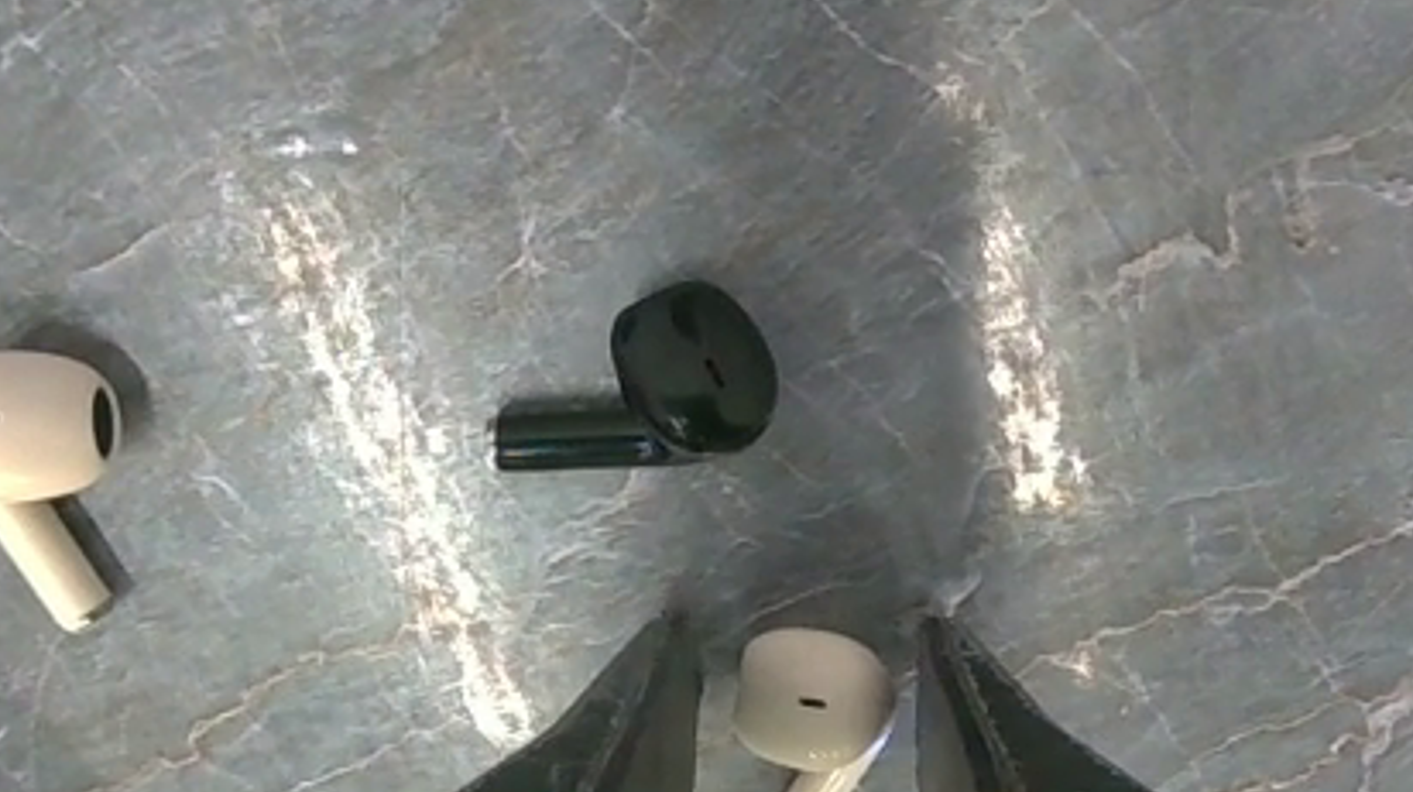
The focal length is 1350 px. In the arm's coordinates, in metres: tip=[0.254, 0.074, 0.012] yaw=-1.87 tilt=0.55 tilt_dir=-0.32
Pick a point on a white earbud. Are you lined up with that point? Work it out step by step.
White earbud: at (817, 697)
Where the gripper would land: (806, 649)
Gap right in the picture: about 0.001 m
Gap up in the picture: about -0.005 m
Picture right, in the arm's axes = (cos(yaw), sin(yaw)) = (cos(-1.87), sin(-1.87)) = (-0.295, -0.956)
Picture up, in the arm's axes = (-sin(yaw), cos(yaw)) = (0.956, -0.295)
Move = gap right * picture right + gap up * picture up = 0.001 * (-0.295, -0.956) + (-0.005) * (0.956, -0.295) = (-0.005, 0.001) m
Target = tip + move = (0.254, 0.074) + (-0.005, 0.001) = (0.249, 0.075) m
Length of the move = sqrt((-0.005)^2 + 0.001^2) = 0.005 m
Lined up (within 0.02 m)? 0.005 < 0.02, so yes
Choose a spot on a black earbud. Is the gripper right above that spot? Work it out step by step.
Black earbud: at (697, 372)
Where the gripper would land: (806, 649)
Gap right in the picture: about -0.010 m
Gap up in the picture: about 0.033 m
Picture right, in the arm's axes = (cos(yaw), sin(yaw)) = (cos(-1.87), sin(-1.87)) = (-0.295, -0.956)
Picture up, in the arm's axes = (-sin(yaw), cos(yaw)) = (0.956, -0.295)
Move = gap right * picture right + gap up * picture up = -0.010 * (-0.295, -0.956) + 0.033 * (0.956, -0.295) = (0.034, 0.000) m
Target = tip + move = (0.254, 0.074) + (0.034, 0.000) = (0.288, 0.074) m
Length of the move = sqrt(0.034^2 + 0.000^2) = 0.034 m
Lined up (within 0.02 m)? 0.034 >= 0.02, so no
